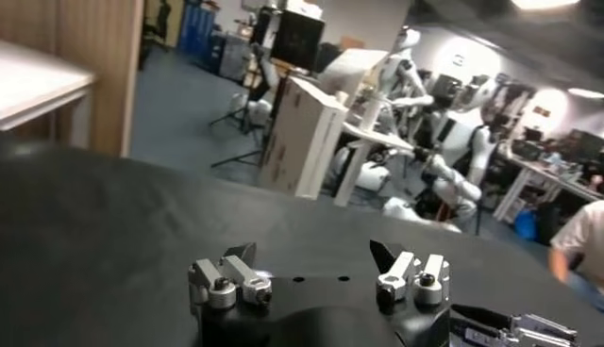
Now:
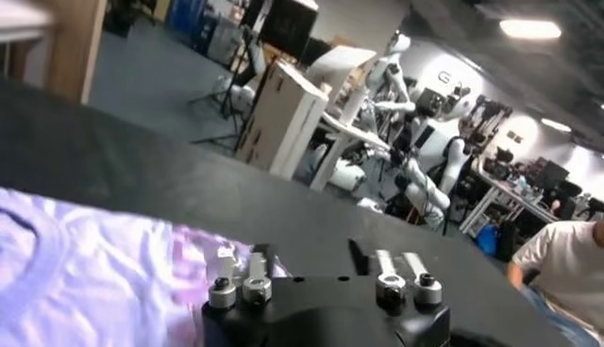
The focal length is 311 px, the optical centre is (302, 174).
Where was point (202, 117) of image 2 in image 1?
[223, 137]
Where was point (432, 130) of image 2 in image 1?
[454, 122]
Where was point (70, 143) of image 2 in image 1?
[134, 201]
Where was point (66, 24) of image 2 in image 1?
[103, 78]
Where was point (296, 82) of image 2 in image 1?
[314, 97]
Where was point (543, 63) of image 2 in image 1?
[563, 31]
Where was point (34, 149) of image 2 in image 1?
[109, 212]
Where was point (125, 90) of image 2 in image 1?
[149, 122]
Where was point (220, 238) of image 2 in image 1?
hidden
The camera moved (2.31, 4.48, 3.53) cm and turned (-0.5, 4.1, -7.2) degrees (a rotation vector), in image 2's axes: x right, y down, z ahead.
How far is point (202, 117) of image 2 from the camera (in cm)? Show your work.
In image 1: (223, 137)
Lens distortion: small
With the camera's turn undone = (223, 137) rotated by (0.5, -4.1, 7.2) degrees = (204, 122)
Shift in y = 122 - 117 = 5 px, too small to triangulate
Depth ≈ 336.6 cm
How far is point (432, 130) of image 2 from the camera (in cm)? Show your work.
In image 1: (454, 122)
Lens distortion: small
With the camera's turn undone = (454, 122) rotated by (0.5, -4.1, 7.2) degrees = (433, 138)
Shift in y = 138 - 130 = 8 px, too small to triangulate
Depth ≈ 201.6 cm
